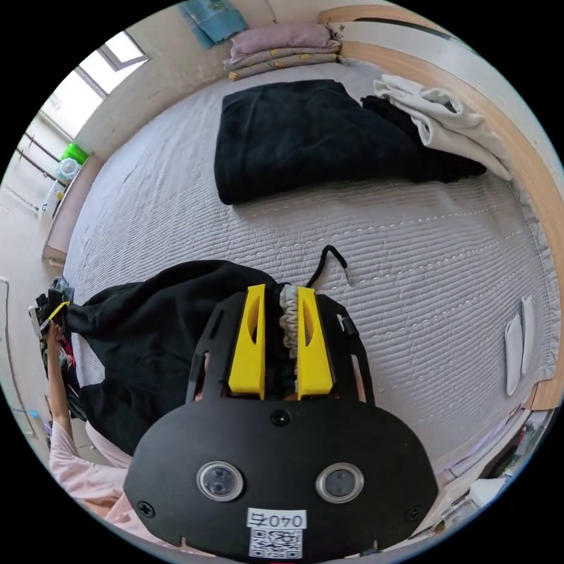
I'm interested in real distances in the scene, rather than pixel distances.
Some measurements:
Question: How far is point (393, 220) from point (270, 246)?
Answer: Approximately 20.5 centimeters

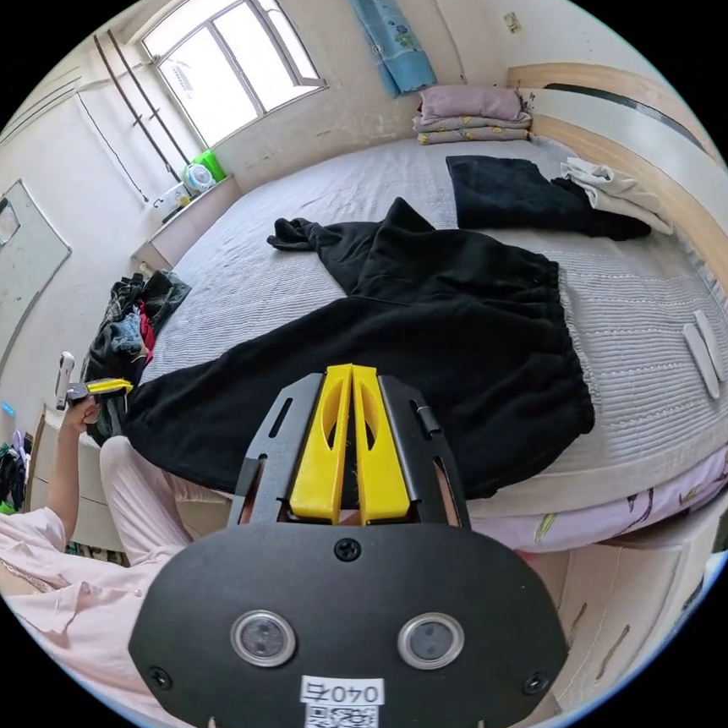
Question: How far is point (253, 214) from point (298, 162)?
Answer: Approximately 111.5 centimeters

